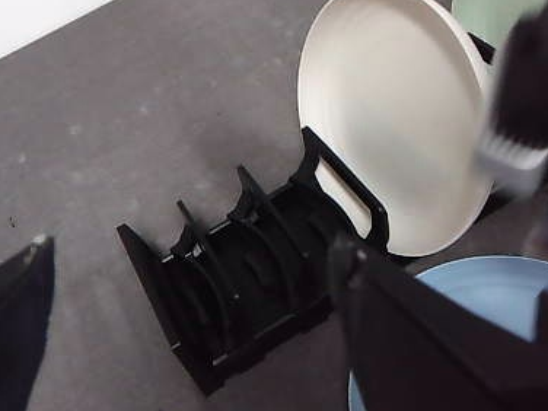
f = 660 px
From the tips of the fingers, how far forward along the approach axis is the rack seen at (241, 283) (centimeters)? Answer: 33.7
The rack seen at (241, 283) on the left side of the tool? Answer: No.
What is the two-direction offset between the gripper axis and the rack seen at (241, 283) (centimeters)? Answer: 3.9 to the right and 23.4 down
